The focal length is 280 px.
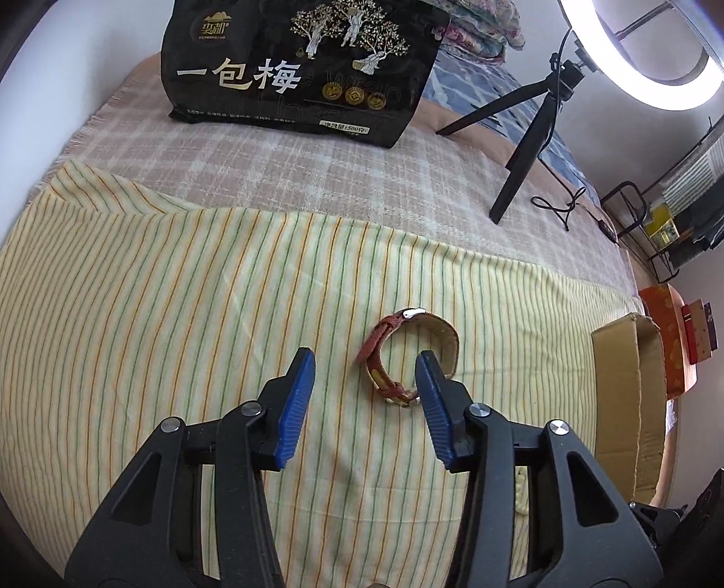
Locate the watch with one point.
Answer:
[410, 355]

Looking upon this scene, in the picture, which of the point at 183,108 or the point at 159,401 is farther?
the point at 183,108

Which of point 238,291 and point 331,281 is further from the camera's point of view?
point 331,281

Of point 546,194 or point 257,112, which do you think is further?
point 546,194

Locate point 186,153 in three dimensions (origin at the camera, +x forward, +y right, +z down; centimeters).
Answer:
(17.5, -14.4, -10.7)

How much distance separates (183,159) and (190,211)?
62 mm

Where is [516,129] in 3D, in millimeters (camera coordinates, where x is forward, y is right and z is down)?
(487, 345, -352)

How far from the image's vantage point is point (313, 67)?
0.572ft

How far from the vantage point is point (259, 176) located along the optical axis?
0.619ft

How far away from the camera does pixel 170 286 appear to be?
13.5cm

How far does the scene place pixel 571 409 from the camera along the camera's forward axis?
0.195 metres

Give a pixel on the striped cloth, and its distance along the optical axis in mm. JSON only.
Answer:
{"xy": [159, 294], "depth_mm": 130}

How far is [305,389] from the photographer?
0.098 meters

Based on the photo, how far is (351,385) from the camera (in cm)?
15.0

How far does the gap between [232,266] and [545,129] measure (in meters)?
0.302

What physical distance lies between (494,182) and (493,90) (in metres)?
0.581

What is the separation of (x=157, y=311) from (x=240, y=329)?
0.053m

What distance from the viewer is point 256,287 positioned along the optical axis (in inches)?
6.07

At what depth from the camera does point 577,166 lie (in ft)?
1.988
